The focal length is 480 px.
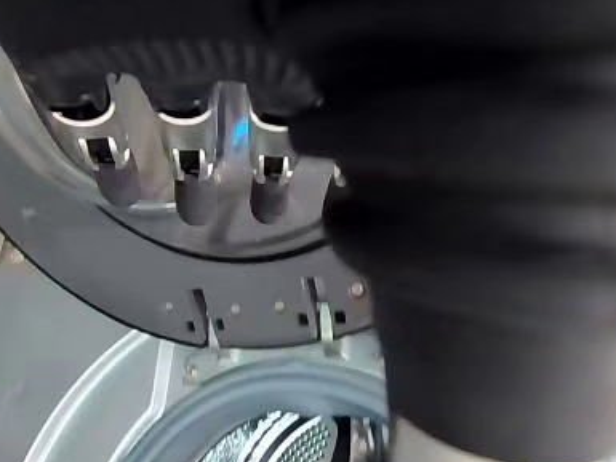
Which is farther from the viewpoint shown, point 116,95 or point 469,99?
point 116,95

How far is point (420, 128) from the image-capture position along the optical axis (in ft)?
0.19

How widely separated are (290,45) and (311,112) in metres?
0.01

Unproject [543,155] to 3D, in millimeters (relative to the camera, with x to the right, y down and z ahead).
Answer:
(23, -7, 53)

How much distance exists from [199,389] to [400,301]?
326 millimetres

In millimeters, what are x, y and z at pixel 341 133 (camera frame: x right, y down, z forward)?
(4, -13, 68)

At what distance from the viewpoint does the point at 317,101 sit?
7.1 centimetres

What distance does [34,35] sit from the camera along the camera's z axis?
77 millimetres

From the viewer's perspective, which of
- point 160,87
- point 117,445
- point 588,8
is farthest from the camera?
point 117,445

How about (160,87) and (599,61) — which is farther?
(160,87)

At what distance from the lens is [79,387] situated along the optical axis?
369 millimetres

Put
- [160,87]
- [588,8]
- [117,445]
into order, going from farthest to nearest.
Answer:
[117,445] → [160,87] → [588,8]

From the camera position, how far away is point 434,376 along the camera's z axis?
0.207ft

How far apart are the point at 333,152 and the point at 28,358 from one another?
433 millimetres

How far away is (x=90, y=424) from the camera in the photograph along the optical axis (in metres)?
0.36

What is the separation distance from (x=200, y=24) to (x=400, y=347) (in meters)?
0.05

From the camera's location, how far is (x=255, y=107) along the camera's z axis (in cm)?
12.1

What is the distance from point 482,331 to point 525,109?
0.02 meters

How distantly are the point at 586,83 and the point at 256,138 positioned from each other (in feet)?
0.32

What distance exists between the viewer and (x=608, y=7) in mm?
49

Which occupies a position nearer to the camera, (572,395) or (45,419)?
(572,395)

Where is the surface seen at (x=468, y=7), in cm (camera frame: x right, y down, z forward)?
(1.5, -2.1, 5.2)

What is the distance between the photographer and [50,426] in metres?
0.36
